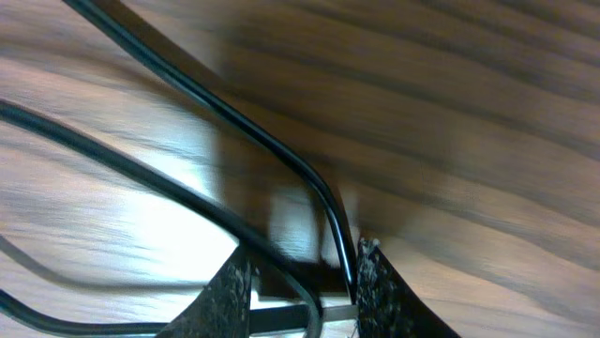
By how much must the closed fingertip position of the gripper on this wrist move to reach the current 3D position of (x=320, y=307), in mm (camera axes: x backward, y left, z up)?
(-8, -8, -13)

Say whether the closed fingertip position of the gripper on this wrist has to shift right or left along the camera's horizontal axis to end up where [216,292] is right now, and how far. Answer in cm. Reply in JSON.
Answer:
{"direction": "left", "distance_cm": 1.8}

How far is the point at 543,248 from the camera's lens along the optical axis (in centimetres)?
9.7

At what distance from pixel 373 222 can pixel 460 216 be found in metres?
0.027

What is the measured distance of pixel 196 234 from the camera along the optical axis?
0.311 feet

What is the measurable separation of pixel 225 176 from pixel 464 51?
0.071m

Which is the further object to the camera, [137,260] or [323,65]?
[137,260]

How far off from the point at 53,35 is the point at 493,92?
0.113m

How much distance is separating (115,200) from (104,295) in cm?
3.8

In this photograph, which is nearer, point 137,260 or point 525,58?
point 525,58

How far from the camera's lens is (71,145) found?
85 mm

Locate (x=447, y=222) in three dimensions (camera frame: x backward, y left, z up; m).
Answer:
(-0.094, -0.047, -0.017)

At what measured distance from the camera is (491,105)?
0.081 meters

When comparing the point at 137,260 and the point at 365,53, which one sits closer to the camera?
the point at 365,53

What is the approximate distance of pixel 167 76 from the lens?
7.8 cm

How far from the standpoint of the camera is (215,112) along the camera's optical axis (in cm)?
8.1

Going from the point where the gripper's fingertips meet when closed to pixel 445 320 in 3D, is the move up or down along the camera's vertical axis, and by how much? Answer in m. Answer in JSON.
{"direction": "down", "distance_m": 0.020}

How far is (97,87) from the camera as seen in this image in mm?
79

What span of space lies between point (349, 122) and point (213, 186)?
0.141ft

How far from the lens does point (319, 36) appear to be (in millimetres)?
75

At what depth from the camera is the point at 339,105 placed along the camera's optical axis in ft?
0.266

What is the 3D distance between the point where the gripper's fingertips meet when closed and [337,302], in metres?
0.020

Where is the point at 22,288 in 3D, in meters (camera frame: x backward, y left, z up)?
(-0.102, 0.093, -0.041)

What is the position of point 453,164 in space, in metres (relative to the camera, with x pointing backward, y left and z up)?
(-0.087, -0.045, 0.001)

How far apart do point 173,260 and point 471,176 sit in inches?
3.75
